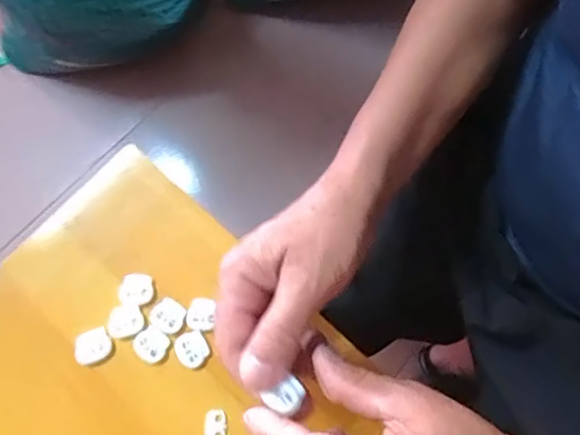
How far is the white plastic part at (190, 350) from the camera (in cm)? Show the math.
Edge pixels: (183, 333), (200, 368)
Real size ≈ 2.6 cm
Size in the image = sqrt((200 - 183)^2 + (368 - 333)^2) = 39 px
Focal length ≈ 540 px
Depth = focal length * real size / size in the image = 540 * 2.6 / 39 = 36.0 cm
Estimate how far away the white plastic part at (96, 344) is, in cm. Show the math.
Edge pixels: (95, 328), (95, 365)
Real size ≈ 2.5 cm
Size in the image = 365 - 328 = 37 px
Depth = focal length * real size / size in the image = 540 * 2.5 / 37 = 36.5 cm
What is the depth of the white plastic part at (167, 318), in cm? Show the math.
Edge pixels: (153, 306), (183, 326)
Real size ≈ 2.5 cm
Size in the image = sqrt((183 - 153)^2 + (326 - 306)^2) = 36 px
Depth = focal length * real size / size in the image = 540 * 2.5 / 36 = 37.5 cm
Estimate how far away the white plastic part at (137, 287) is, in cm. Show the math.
Edge pixels: (118, 290), (156, 290)
Real size ≈ 2.6 cm
Size in the image = 156 - 118 = 38 px
Depth = focal length * real size / size in the image = 540 * 2.6 / 38 = 36.9 cm
